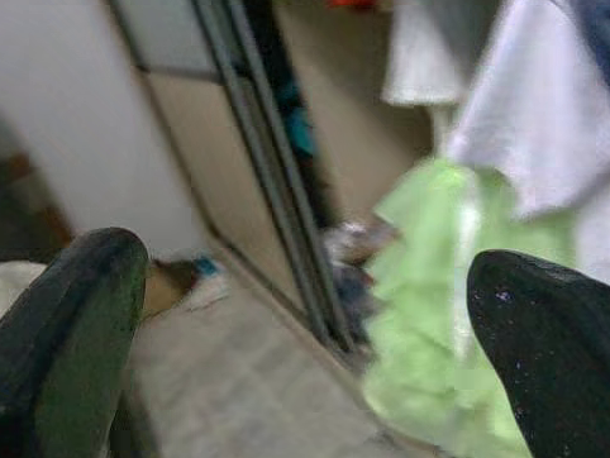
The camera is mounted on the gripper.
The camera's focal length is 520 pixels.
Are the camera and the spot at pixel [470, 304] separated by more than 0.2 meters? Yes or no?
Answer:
no
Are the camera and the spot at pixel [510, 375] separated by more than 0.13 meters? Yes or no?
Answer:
no
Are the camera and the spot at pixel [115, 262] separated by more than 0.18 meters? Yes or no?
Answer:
no
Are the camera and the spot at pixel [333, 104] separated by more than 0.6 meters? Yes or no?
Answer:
yes
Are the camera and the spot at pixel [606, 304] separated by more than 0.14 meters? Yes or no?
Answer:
no
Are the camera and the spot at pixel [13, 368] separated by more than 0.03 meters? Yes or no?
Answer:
yes
